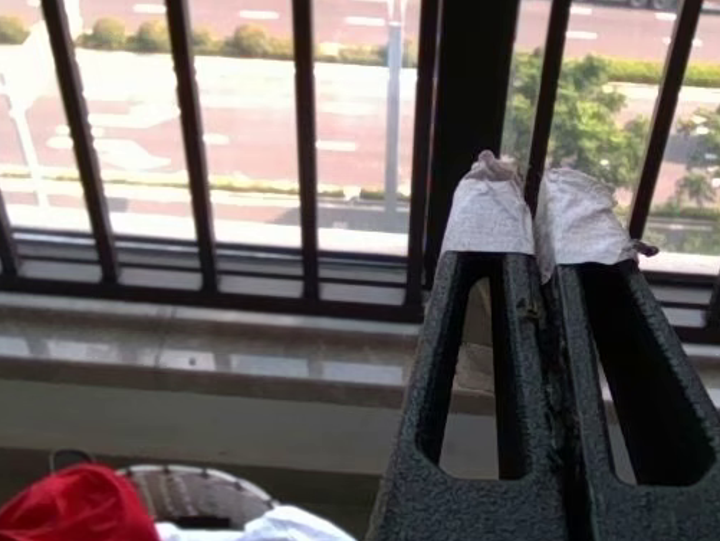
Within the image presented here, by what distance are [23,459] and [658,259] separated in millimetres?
919

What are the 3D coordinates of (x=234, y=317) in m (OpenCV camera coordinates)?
(-0.157, 0.058, 1.244)

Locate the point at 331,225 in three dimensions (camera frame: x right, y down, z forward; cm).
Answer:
(-3.3, -5.9, 119.8)

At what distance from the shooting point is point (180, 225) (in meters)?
1.221

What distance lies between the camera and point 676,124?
1.008 meters

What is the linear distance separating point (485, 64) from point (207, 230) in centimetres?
39.2

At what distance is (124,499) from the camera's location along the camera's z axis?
0.950m

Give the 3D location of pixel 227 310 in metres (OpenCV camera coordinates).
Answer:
(-0.165, 0.048, 1.237)

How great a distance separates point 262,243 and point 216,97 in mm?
232

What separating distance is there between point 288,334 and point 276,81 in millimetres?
345

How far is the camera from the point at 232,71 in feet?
3.420

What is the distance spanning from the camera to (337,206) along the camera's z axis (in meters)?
1.180

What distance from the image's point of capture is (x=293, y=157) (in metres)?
1.122

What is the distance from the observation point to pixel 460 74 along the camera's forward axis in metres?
0.996

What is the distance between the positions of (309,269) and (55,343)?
336mm

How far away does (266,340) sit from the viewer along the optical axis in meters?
1.226

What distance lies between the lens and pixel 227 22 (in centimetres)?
99.6

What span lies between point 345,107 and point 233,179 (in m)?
0.175
